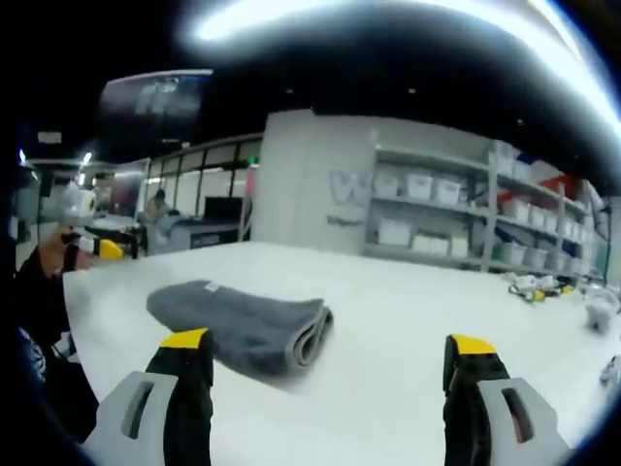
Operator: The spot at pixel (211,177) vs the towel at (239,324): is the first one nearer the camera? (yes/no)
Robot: no
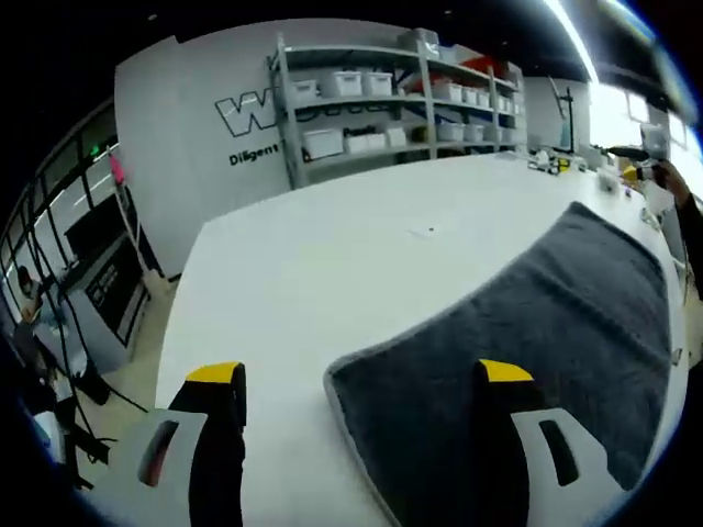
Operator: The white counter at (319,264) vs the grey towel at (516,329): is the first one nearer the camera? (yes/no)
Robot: no
